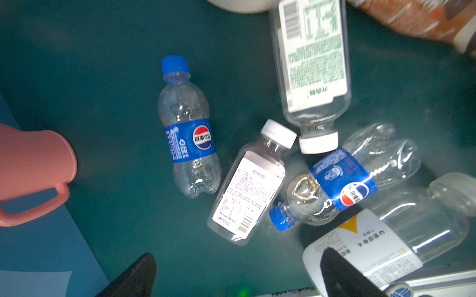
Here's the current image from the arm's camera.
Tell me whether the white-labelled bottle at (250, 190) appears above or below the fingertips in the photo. The white-labelled bottle at (250, 190) appears above the fingertips in the photo.
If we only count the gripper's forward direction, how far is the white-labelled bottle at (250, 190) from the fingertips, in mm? The white-labelled bottle at (250, 190) is 112 mm ahead.
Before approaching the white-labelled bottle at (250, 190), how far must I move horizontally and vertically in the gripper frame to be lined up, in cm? Go 2.2 cm right and 3.5 cm down.
